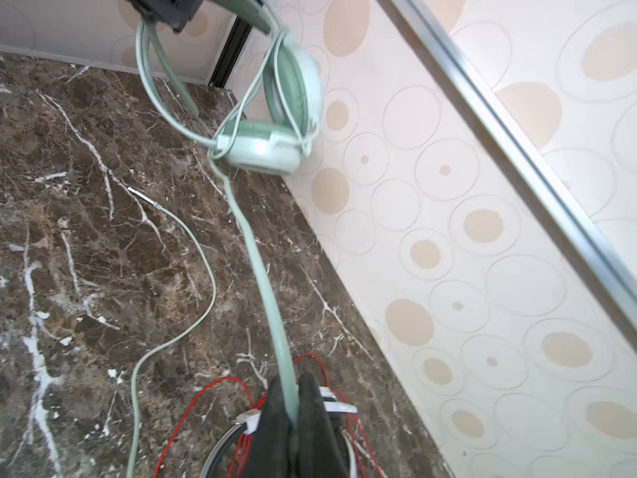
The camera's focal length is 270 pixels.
Give me the difference in range between the spot at pixel (x=399, y=167) and the spot at pixel (x=212, y=243), the first being farther.
Answer:
7.4 centimetres
Of the spot at pixel (x=39, y=337) and the spot at pixel (x=75, y=271), which sits deeper in the scene?
Answer:
the spot at pixel (x=75, y=271)
How far off is the spot at pixel (x=240, y=351) from whoever took this picture?
Answer:
42.8 centimetres
So how far is the spot at pixel (x=212, y=243) from the spot at pixel (x=240, y=351)?
Answer:
18.4 centimetres
In this picture, how far from the camera is the spot at pixel (x=363, y=26)?
Answer:
52.2 centimetres
For this image, determine the depth of the spot at pixel (x=174, y=154).
Answer:
50.8 centimetres
